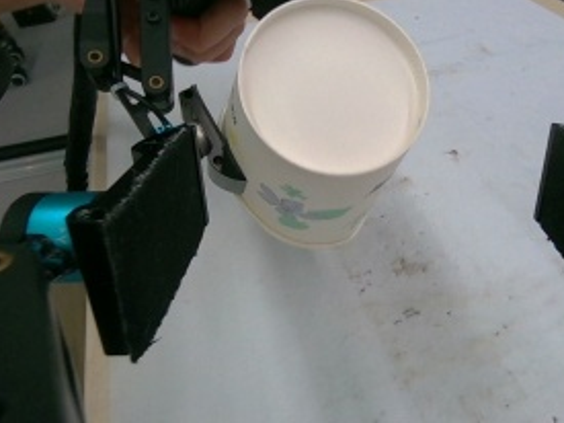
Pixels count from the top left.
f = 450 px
[INFO] the cup overall length: 8.6 centimetres
[INFO] gripper opening for the cup: 5.8 centimetres
